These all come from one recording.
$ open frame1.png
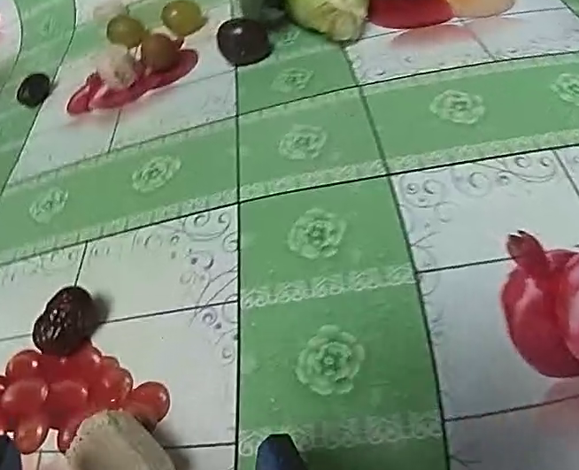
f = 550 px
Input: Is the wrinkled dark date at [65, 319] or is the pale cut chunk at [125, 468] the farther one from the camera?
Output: wrinkled dark date
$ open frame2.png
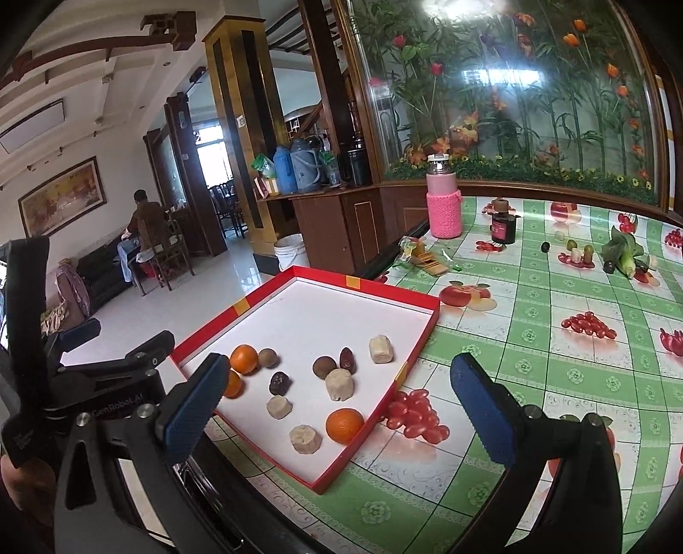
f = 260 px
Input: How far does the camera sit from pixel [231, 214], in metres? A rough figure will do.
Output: 4.03
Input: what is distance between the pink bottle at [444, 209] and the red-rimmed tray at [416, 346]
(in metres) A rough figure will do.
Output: 0.37
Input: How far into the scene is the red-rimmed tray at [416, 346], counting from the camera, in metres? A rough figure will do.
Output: 0.26
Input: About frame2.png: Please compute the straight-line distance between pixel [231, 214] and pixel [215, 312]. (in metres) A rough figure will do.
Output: 2.56
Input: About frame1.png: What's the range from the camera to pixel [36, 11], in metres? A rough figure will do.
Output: 0.43
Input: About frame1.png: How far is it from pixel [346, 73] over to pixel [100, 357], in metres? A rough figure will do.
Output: 0.17
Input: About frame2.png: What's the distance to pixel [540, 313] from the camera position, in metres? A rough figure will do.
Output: 0.28
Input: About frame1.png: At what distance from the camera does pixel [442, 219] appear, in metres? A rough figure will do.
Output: 0.18
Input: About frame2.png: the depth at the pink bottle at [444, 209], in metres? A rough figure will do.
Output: 0.51
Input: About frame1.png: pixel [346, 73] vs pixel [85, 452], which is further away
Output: pixel [346, 73]
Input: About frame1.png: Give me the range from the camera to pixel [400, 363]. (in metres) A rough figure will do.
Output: 0.15
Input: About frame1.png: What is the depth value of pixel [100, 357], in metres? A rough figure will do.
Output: 0.17
